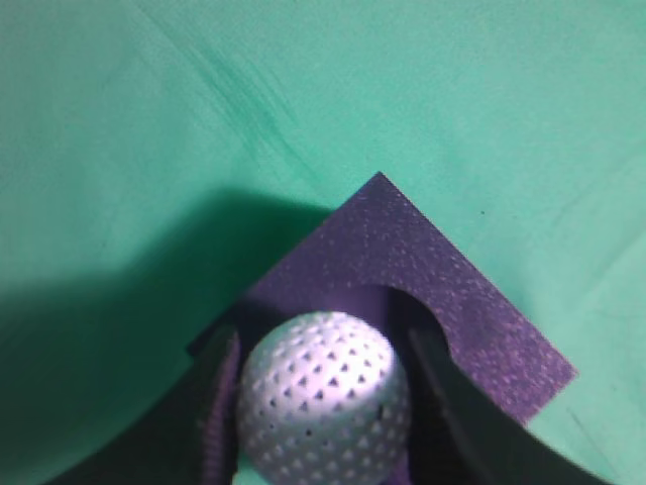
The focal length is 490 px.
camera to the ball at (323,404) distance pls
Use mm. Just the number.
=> 95
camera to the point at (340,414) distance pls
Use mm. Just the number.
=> 95
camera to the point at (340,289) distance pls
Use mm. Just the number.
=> 153
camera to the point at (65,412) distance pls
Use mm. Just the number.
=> 236
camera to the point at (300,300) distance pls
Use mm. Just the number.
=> 154
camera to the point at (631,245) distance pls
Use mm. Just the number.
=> 231
